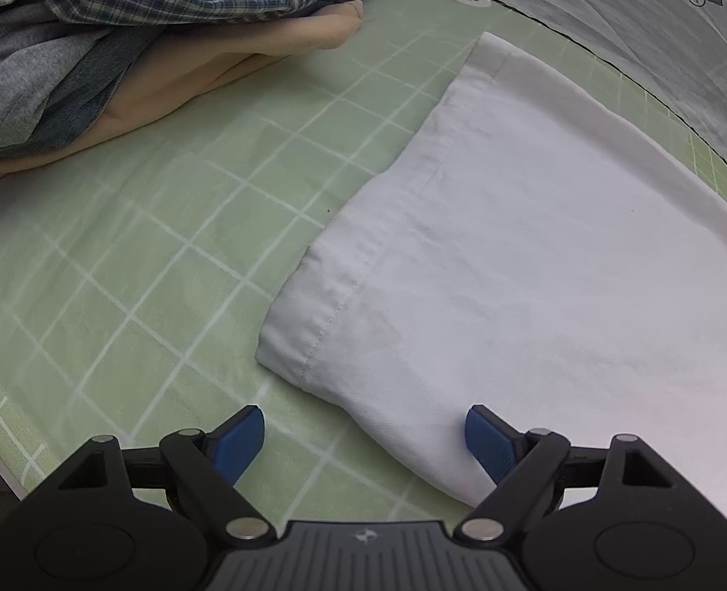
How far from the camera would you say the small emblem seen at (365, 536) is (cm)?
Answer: About 5.7 cm
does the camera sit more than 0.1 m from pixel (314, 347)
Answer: Yes
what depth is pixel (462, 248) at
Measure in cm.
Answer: About 19.9 cm
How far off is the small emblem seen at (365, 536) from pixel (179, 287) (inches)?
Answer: About 6.1 in
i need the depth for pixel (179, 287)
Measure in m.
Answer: About 0.177 m
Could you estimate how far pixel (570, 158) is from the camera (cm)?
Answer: About 25.3 cm
